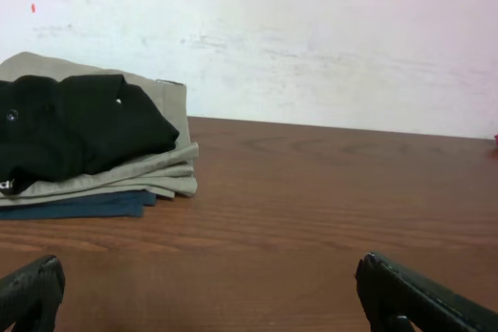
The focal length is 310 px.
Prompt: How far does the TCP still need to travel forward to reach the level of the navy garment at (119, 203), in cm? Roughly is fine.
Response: 22 cm

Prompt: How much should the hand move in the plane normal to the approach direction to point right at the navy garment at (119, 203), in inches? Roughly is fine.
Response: left: 4 in / down: 5 in

